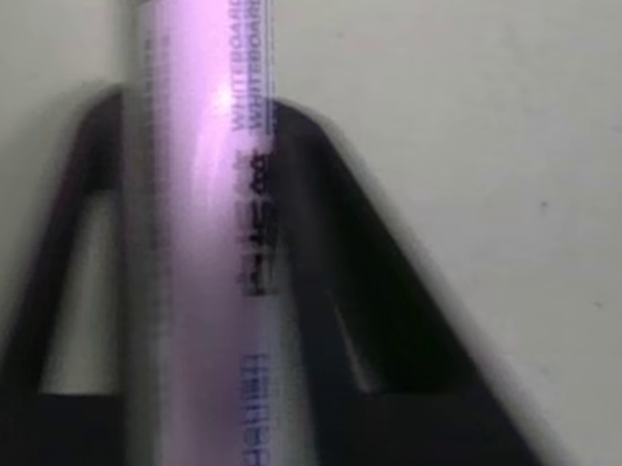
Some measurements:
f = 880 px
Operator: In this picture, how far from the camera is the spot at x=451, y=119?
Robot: Somewhere near 13.2 centimeters.
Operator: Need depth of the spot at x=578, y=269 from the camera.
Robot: The camera is 13.6 centimeters from the spot at x=578, y=269.
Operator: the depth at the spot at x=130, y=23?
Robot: It's 12.3 centimeters away.
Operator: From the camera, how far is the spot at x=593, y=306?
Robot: Looks like 13.6 centimeters.
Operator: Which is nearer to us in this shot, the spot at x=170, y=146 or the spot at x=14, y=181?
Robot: The spot at x=14, y=181.
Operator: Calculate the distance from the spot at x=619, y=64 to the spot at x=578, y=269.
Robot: Around 3.1 centimeters.
